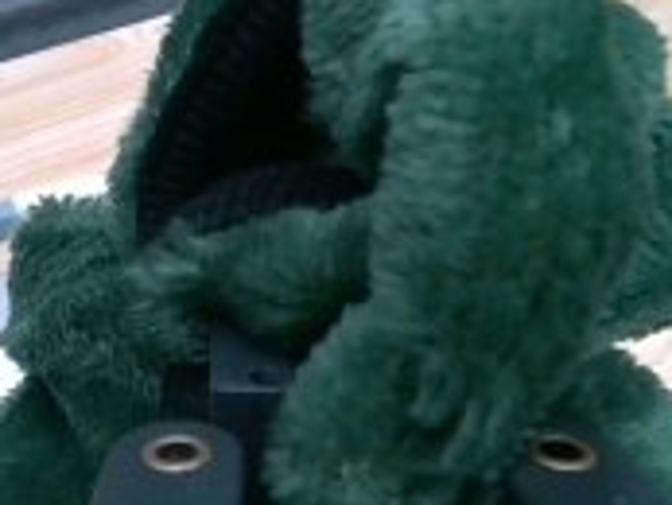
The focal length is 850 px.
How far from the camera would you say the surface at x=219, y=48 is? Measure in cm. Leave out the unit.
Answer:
9.8
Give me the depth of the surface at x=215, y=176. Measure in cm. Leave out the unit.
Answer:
11.7
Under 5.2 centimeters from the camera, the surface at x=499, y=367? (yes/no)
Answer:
no
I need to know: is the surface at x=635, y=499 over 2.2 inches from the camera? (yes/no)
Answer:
yes
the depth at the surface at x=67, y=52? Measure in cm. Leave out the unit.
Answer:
52.3
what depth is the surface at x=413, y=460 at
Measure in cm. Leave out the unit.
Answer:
7.4
